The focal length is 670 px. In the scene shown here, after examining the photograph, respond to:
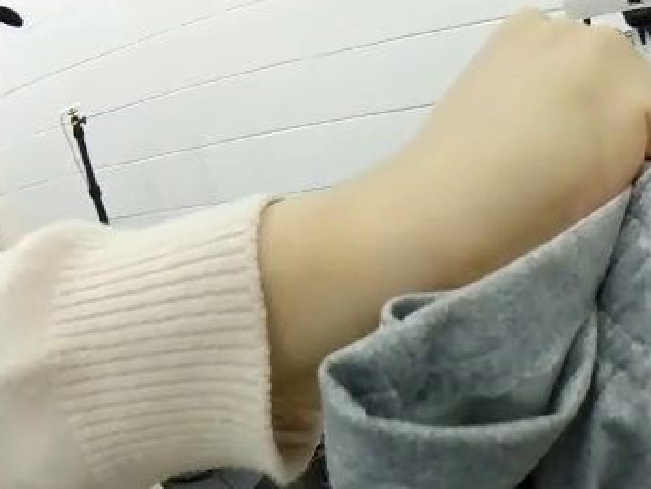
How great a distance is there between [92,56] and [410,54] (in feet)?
3.590

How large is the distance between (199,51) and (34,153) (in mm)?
855

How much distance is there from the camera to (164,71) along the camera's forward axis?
2055 mm

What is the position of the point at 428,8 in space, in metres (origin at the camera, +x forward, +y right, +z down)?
(1.705, 0.265, -0.632)

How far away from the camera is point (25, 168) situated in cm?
243.5

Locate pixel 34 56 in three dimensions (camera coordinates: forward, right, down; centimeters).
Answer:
(223.7, -106.4, -68.9)

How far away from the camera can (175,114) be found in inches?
82.06

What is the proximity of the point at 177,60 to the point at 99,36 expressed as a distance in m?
0.331

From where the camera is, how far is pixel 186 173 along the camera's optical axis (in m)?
2.140

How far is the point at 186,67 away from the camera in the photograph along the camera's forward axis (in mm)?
2020

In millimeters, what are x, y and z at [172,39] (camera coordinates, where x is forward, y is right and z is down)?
(2008, -485, -639)

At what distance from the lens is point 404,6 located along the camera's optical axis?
67.97 inches

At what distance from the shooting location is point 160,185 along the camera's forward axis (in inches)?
86.47

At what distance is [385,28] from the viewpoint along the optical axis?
1763 millimetres

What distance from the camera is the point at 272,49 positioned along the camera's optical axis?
190.1cm

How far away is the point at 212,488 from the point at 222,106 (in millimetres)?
1391
